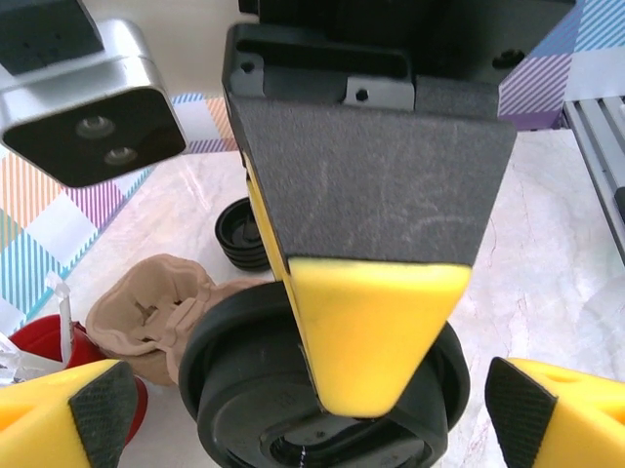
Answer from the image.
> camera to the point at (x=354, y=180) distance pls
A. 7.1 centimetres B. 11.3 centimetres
A. 7.1 centimetres
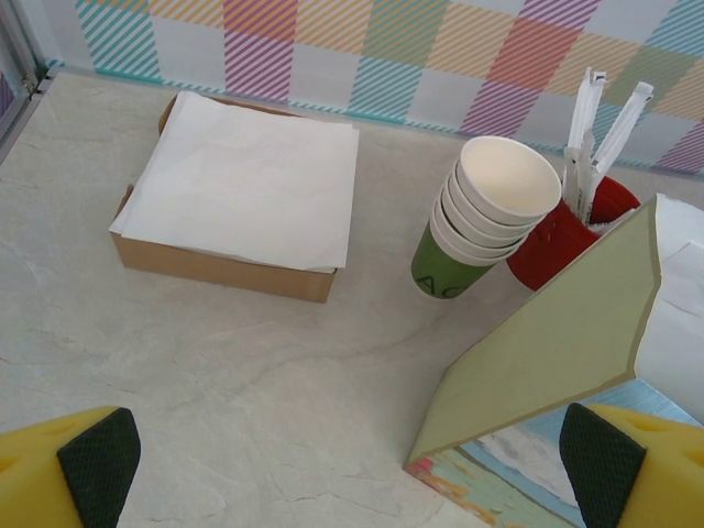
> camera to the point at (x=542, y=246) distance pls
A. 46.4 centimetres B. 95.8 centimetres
A. 46.4 centimetres
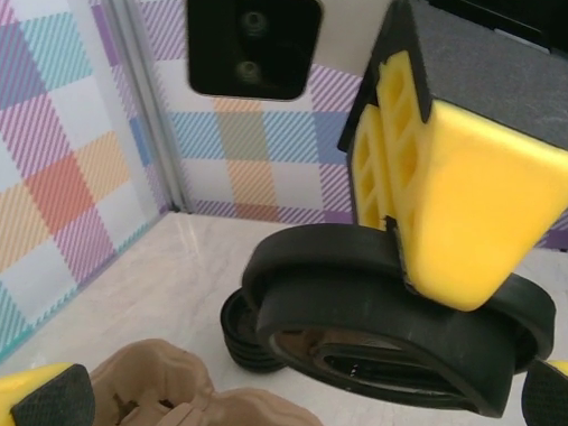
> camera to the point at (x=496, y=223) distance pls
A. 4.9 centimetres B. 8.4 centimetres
B. 8.4 centimetres
